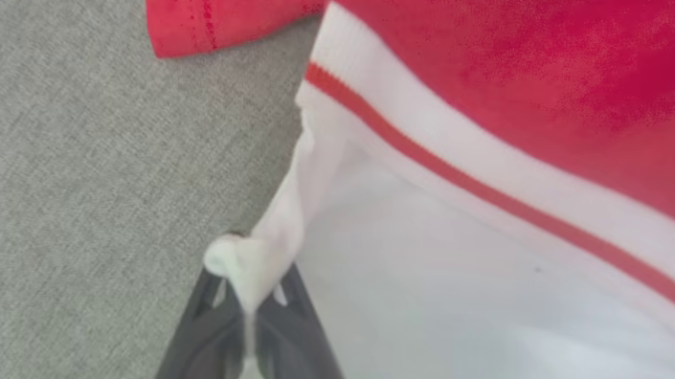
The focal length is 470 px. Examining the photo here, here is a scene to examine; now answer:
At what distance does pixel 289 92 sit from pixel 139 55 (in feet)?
0.174

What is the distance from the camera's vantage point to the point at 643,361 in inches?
4.78

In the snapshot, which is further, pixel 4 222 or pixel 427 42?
pixel 4 222

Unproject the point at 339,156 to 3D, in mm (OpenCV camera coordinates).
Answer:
(0, -9, 127)

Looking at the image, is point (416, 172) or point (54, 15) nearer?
point (416, 172)

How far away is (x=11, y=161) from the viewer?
15.0 centimetres

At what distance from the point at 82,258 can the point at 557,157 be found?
0.460 feet

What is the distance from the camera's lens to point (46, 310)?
0.141m

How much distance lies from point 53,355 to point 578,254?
0.515 feet

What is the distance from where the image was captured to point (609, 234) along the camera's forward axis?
4.83 inches

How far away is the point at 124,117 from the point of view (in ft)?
0.475

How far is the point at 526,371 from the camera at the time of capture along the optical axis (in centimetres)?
12.5

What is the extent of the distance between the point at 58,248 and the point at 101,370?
0.042 metres

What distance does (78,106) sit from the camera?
5.82 inches

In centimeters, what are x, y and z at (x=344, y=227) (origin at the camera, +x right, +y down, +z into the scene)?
(0.2, 1.0, 13.0)

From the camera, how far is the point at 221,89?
14.1 centimetres

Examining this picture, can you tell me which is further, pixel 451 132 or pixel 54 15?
pixel 54 15

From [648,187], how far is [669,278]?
2.2cm

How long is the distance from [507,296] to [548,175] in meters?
0.032

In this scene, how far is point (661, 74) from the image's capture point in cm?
12.3

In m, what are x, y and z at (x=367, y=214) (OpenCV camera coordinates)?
(0.008, 0.007, 0.131)
